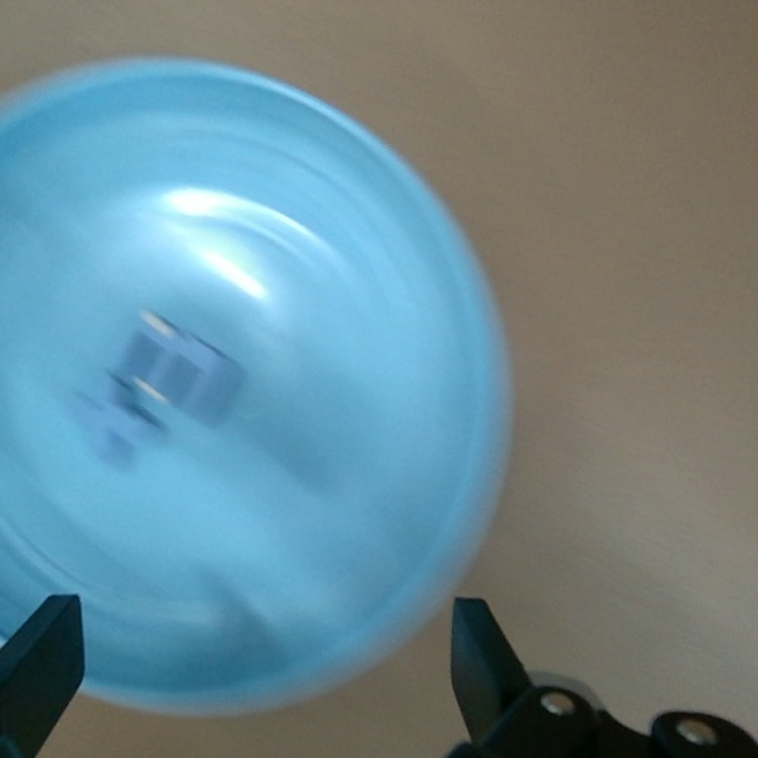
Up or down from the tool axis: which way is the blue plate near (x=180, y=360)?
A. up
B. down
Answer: A
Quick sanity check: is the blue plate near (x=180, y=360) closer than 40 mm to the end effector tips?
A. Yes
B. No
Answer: B
